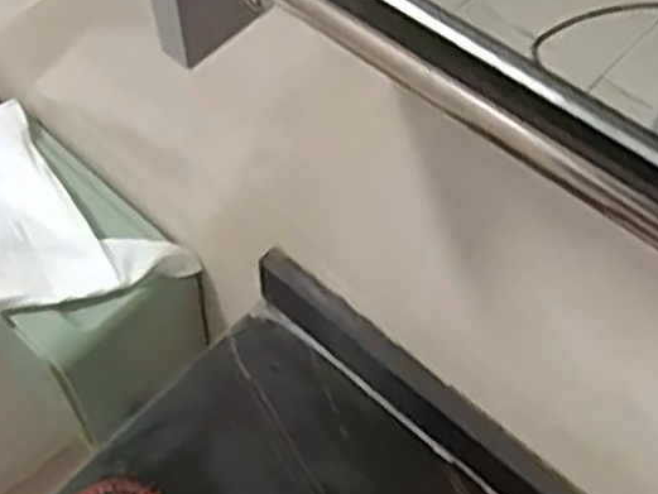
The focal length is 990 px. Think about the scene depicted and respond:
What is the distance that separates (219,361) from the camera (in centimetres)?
63.4

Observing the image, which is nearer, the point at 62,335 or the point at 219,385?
the point at 219,385

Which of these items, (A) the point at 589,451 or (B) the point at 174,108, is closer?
(A) the point at 589,451

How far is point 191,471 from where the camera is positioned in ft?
1.957

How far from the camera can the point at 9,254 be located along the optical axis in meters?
0.725

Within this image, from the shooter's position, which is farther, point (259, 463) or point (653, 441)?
point (259, 463)

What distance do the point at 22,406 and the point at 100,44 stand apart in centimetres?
63.9

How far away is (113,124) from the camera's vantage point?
2.706 feet

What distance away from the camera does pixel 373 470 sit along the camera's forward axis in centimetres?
59.0

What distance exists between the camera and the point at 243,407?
0.619 metres

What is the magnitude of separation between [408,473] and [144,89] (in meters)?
0.406

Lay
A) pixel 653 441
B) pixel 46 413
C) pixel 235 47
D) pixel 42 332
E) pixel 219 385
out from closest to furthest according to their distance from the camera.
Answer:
pixel 653 441 < pixel 219 385 < pixel 42 332 < pixel 235 47 < pixel 46 413

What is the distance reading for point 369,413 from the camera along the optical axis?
0.610m

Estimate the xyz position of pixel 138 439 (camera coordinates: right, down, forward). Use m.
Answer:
(-0.117, 0.118, 0.603)

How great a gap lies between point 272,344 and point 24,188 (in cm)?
25.7

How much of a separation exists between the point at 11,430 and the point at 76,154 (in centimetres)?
60.9

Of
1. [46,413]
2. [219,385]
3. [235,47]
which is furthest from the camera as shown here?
[46,413]

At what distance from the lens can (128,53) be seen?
0.817m

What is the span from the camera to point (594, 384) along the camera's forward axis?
52.0 cm

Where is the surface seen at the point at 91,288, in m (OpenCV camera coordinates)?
(-0.176, 0.031, 0.723)

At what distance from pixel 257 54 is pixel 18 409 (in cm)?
71.1

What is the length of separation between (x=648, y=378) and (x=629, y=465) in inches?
1.81

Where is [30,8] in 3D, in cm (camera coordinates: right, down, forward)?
(-26.0, -20.9, 84.3)
